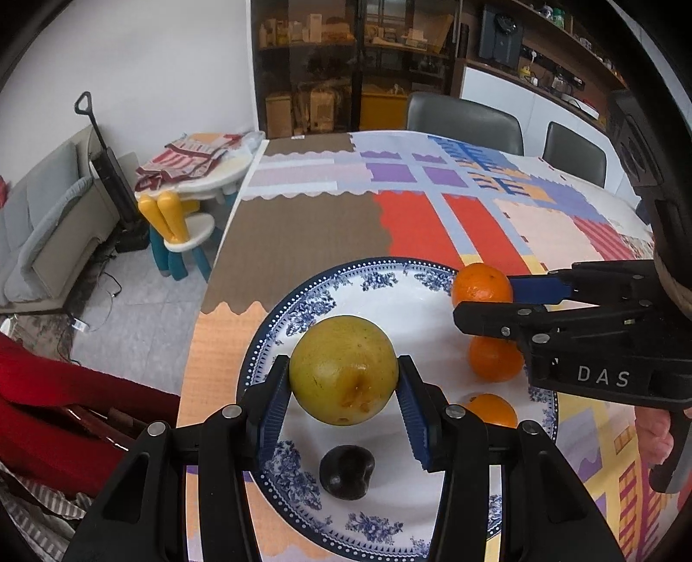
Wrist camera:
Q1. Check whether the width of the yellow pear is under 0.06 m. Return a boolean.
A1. True

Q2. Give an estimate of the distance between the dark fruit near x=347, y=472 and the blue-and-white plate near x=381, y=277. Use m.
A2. About 0.144 m

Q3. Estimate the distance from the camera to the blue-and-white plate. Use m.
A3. About 0.208 m

